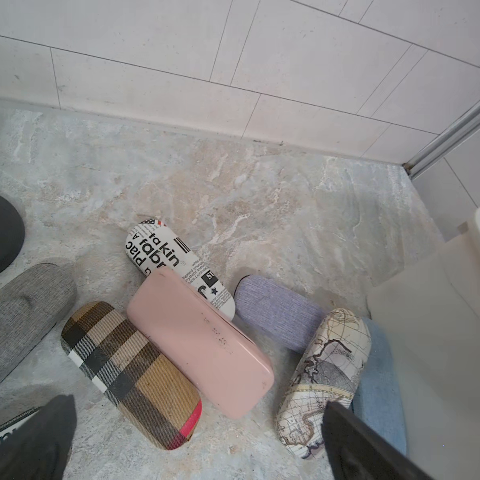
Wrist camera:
distance left right from fingers to the plaid case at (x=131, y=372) (cm)?
Left 7cm.
Compute the distance along the gripper's forward axis from the finger tips to the plaid case. [cm]
12cm.
